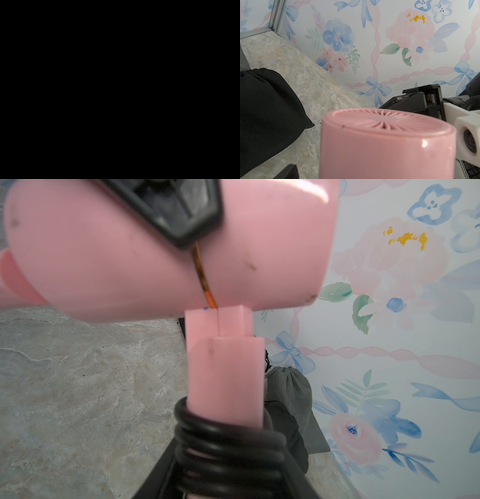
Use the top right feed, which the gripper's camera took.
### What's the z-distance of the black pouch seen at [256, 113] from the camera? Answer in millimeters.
295 millimeters

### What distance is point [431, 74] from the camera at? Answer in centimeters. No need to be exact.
65 centimeters

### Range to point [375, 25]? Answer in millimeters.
607 millimeters

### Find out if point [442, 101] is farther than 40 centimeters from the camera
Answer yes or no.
No

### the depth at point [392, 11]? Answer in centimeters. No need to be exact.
56 centimeters

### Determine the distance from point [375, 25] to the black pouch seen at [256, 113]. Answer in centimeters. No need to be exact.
51 centimeters

